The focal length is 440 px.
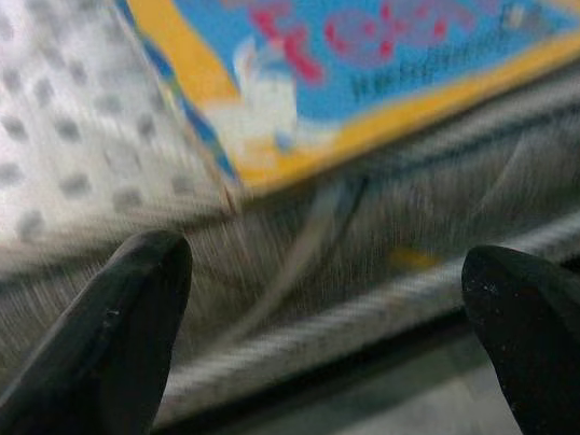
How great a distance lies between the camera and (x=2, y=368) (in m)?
0.13

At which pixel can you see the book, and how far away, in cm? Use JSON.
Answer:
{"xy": [382, 47], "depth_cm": 15.7}

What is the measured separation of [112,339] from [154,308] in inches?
0.57

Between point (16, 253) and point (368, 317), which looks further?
point (368, 317)

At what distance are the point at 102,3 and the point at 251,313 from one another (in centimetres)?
13.8

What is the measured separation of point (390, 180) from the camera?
144 mm

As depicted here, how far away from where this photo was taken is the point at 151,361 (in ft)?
0.25

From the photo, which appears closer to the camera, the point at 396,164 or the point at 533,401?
the point at 533,401

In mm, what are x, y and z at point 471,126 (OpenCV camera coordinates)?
(62, -31, 149)

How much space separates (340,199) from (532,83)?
0.282 ft

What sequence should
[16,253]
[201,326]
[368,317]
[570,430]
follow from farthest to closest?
[368,317]
[201,326]
[16,253]
[570,430]

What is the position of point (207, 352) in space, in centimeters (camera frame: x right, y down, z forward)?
(-3.0, 5.0, 15.9)

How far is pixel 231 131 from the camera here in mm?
140

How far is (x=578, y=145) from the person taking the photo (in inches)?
6.40

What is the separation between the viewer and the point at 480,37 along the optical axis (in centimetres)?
16.3

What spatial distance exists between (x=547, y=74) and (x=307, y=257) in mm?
112

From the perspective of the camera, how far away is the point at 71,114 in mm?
152

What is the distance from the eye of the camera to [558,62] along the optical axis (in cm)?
16.1
